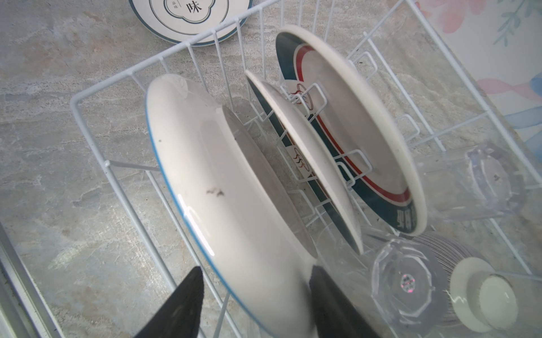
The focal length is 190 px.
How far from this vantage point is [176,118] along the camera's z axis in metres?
0.079

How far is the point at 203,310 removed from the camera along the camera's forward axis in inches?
9.22

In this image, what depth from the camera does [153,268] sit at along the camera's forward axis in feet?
0.772

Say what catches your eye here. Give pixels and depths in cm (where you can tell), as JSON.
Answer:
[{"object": "dish rack", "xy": [126, 73]}, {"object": "banded plates", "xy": [366, 140]}, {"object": "blue-rimmed plate", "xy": [211, 190], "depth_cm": 7.0}]

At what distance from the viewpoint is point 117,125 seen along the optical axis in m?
0.257

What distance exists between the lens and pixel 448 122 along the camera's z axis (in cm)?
32.2

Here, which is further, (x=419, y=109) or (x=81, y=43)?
(x=419, y=109)

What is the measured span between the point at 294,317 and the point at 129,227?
0.786 feet

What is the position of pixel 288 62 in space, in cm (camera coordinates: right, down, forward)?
(3.5, -10.8, 20.4)

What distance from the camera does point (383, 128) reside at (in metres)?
0.092

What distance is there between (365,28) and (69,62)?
0.464 m

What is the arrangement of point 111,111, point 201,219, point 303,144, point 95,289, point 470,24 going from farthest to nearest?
point 470,24, point 111,111, point 95,289, point 303,144, point 201,219

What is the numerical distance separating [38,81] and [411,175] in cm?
41.8

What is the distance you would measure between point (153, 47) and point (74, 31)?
0.109 m

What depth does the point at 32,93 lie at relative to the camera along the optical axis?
25.1 cm

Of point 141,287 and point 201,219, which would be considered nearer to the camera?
point 201,219

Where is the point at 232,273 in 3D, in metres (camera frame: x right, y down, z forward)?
(-0.008, 0.034, 0.067)

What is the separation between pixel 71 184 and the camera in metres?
0.239
